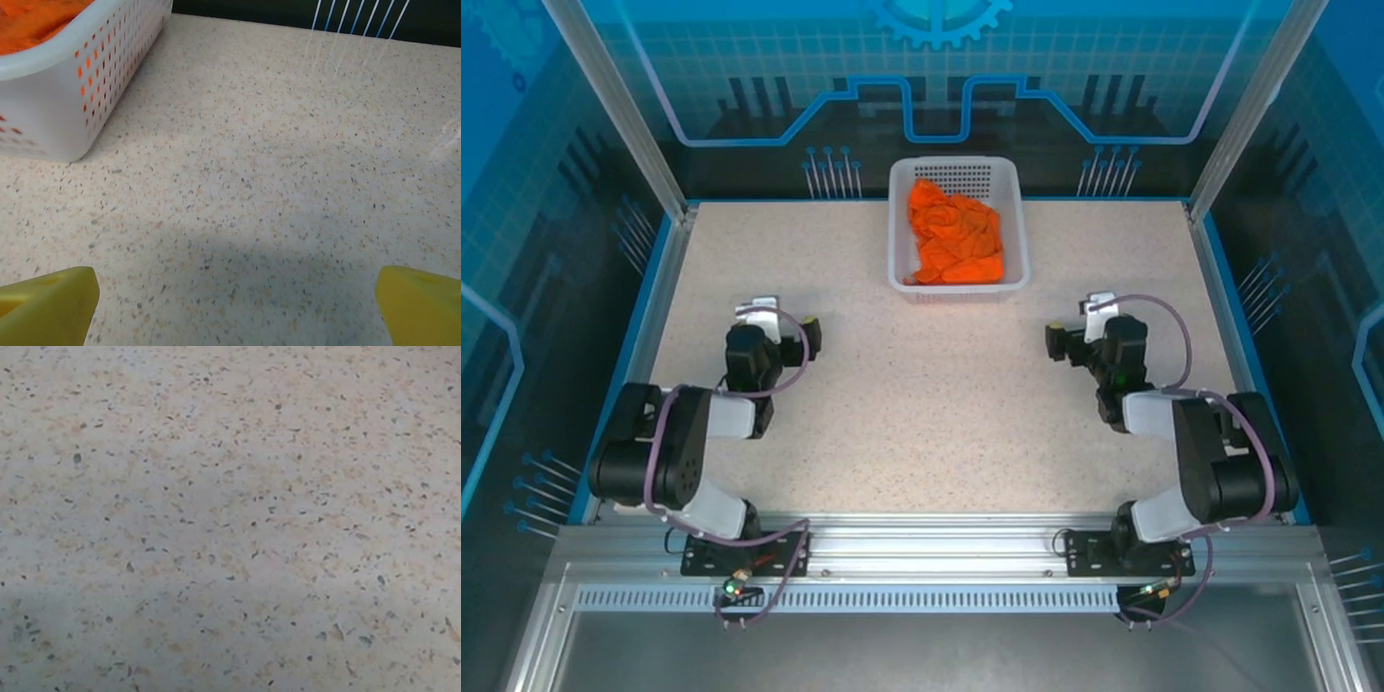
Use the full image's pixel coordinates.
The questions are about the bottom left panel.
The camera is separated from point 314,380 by 11.0 in.
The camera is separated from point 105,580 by 7.7 in.
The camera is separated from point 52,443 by 9.1 in.
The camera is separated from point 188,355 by 11.1 in.
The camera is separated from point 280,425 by 10.1 in.
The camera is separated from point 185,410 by 10.0 in.
